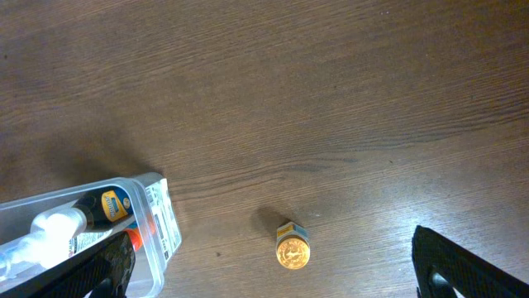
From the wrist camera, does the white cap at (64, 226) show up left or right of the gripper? left
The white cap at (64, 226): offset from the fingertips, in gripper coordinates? left: 191 mm; down: 104 mm; forward: 129 mm
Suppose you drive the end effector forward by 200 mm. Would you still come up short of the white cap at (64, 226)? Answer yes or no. no
